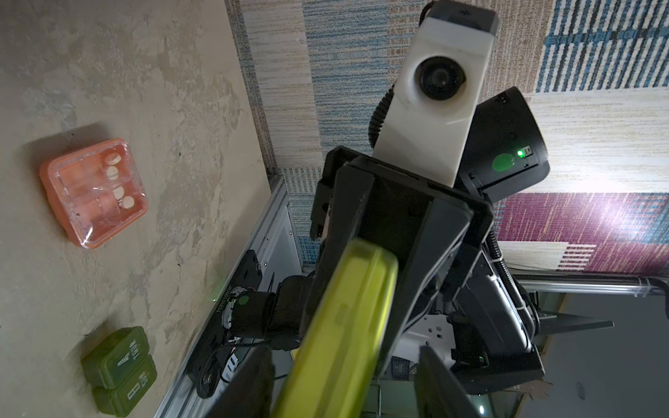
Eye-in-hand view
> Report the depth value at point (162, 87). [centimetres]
33.4
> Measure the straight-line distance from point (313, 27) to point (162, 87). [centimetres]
29.0
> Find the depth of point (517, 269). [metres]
0.735
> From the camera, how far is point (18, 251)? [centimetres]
20.9
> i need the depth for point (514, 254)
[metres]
0.710
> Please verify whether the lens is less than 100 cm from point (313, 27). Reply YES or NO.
YES
